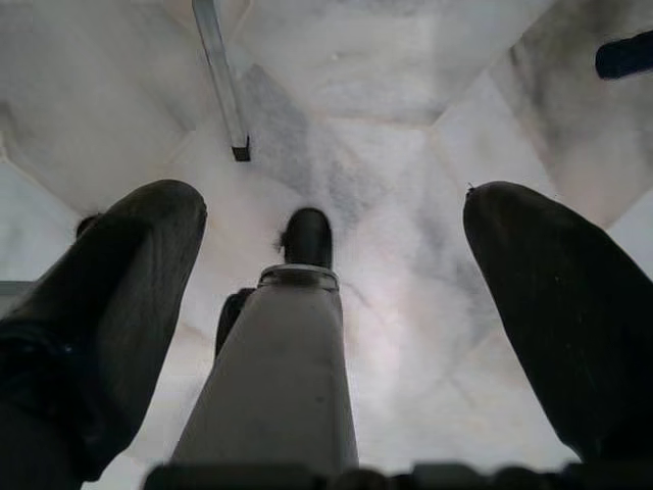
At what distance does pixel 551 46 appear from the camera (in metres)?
0.603

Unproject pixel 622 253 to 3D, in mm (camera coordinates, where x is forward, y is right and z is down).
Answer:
(68, 49, 2)

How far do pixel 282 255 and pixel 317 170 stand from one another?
13.9 cm

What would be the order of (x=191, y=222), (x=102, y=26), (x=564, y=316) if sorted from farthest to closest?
(x=102, y=26) > (x=191, y=222) > (x=564, y=316)

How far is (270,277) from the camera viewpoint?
0.340m

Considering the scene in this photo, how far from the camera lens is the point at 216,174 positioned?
612 millimetres

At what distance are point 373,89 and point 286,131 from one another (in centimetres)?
14.2

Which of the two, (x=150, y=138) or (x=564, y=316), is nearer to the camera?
(x=564, y=316)

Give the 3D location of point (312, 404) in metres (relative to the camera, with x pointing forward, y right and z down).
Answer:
(0.157, -0.005, 0.063)

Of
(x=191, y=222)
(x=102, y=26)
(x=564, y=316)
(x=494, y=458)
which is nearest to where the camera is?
(x=564, y=316)

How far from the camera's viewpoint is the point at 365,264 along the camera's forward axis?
640 mm

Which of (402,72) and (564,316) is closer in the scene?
(564,316)

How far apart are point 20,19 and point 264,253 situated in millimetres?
464

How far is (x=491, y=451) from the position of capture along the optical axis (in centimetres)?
69.9

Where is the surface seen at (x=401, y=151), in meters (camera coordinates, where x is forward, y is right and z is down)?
(0.617, 0.113, -0.131)

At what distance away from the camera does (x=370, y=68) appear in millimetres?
599

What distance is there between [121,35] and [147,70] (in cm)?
5.7

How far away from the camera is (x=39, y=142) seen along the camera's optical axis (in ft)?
1.956

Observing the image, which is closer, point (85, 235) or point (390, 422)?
point (85, 235)

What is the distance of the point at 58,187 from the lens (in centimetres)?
60.7

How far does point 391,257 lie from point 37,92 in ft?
1.857

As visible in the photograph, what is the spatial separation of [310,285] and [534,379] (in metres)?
0.255

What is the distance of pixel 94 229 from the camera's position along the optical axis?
7.2cm
